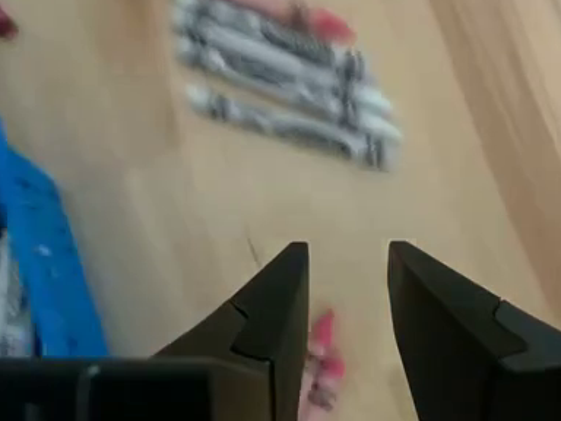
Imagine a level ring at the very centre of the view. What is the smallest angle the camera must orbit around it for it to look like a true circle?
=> 4°
